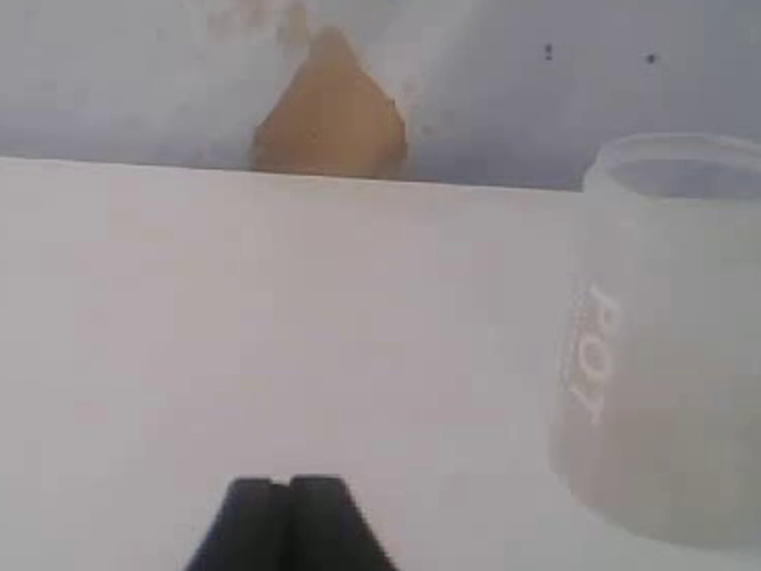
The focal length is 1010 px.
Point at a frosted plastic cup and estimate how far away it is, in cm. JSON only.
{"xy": [716, 247], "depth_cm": 33.5}
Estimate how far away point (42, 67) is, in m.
0.755
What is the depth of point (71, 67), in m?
0.753
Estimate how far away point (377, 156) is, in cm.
77.7
